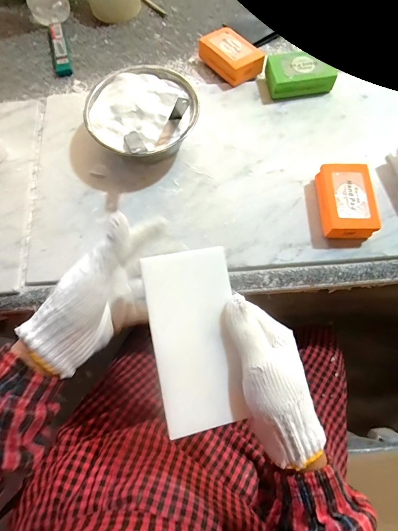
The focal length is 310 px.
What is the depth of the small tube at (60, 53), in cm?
51.7
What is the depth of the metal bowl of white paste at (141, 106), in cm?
43.4
